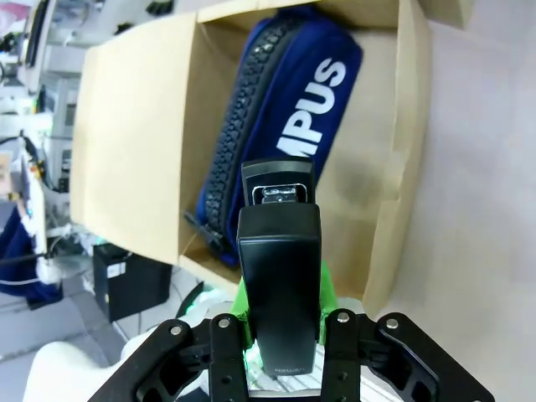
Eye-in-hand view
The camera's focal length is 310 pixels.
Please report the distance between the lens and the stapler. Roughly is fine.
0.10 metres
